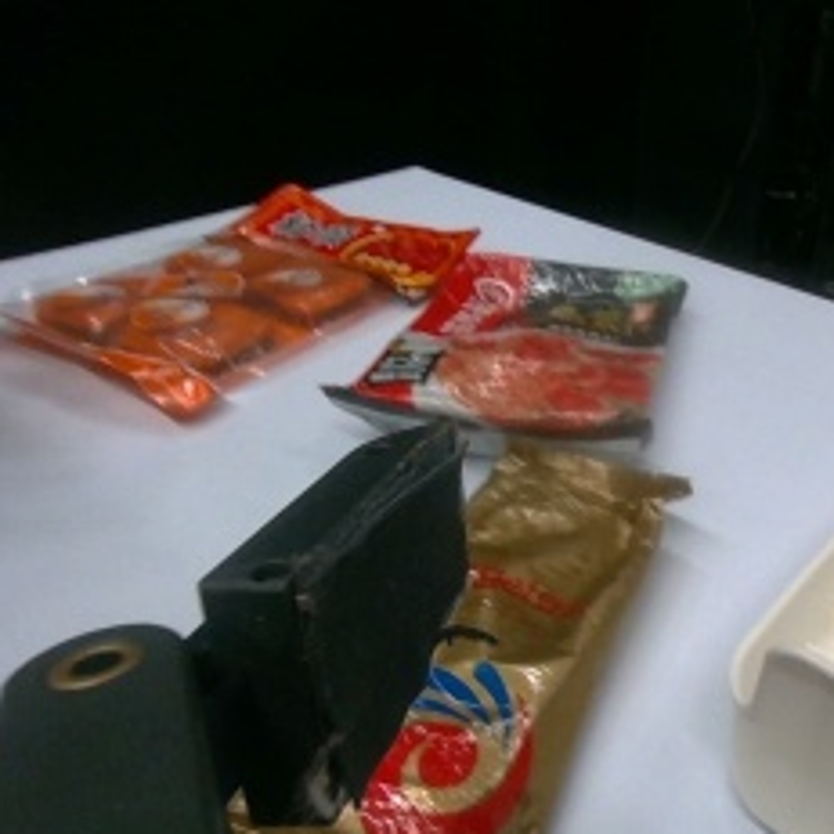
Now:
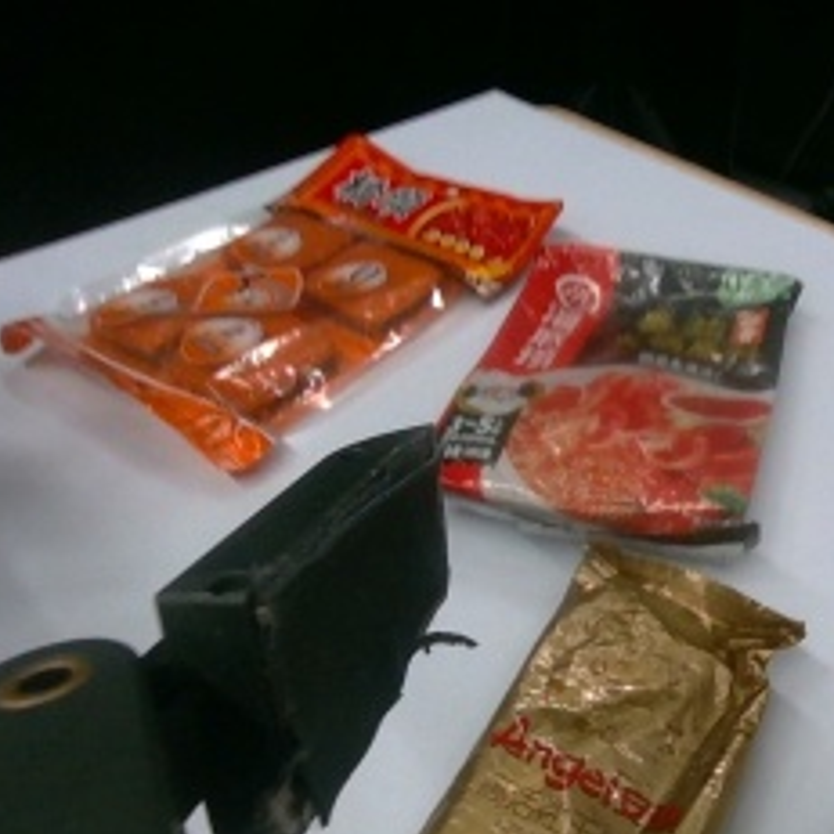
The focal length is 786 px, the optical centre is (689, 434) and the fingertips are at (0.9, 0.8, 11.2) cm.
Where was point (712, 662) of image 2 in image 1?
[613, 517]
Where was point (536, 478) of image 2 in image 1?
[460, 393]
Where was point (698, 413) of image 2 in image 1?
[599, 357]
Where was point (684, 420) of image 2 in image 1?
[587, 360]
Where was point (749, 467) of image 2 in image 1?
[642, 392]
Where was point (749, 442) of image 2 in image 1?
[642, 376]
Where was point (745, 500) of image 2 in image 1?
[639, 410]
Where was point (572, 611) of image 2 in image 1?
[494, 484]
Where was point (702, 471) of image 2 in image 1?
[603, 391]
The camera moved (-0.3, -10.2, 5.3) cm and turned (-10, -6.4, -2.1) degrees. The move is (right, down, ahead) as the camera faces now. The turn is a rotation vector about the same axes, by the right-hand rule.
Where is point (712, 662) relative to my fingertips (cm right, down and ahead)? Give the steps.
Same point in image 1: (613, 517)
Lens distortion: small
Corrected for the turn = (613, 517) rotated by (10, 6.4, 2.1) degrees = (701, 378)
Disparity in y = 378 - 662 = -284 px
Pixels from centre = 378 - 434 = -56 px
Depth = (focal length · move down - pixels from centre · move ahead) / disparity = (786 · (-10.2) - (-56) · 5.3) / (-284) = (-8017.2 - (-296.8)) / (-284) = -7720.4 / (-284) = 27.2 cm
Right of the camera = (x - centre x) · depth / focal length = (712 - 689) · 27.2 / 786 = 0.8 cm
Down from the camera = (y - centre y) · depth / focal length = (662 - 434) · 27.2 / 786 = 7.9 cm
From the fingertips = (right, down, depth) - fingertips = (0.8, 7.9, 27.2) - (0.9, 0.8, 11.2) = (-0.1, 7.1, 16.0) cm
Between the fingers? no
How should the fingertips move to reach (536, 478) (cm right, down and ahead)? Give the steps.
Same point in image 1: (460, 393)
Lens distortion: small
Corrected for the turn = (460, 393) rotated by (10, 6.4, 2.1) degrees = (552, 249)
Disparity in y = 249 - 478 = -229 px
Pixels from centre = 249 - 434 = -185 px
Depth = (focal length · move down - pixels from centre · move ahead) / disparity = (786 · (-10.2) - (-185) · 5.3) / (-229) = (-8017.2 - (-980.5)) / (-229) = -7036.7 / (-229) = 30.7 cm
Right of the camera = (x - centre x) · depth / focal length = (536 - 689) · 30.7 / 786 = -6.0 cm
Down from the camera = (y - centre y) · depth / focal length = (478 - 434) · 30.7 / 786 = 1.7 cm
From the fingertips = (right, down, depth) - fingertips = (-6.0, 1.7, 30.7) - (0.9, 0.8, 11.2) = (-6.9, 0.9, 19.5) cm
Between the fingers? no
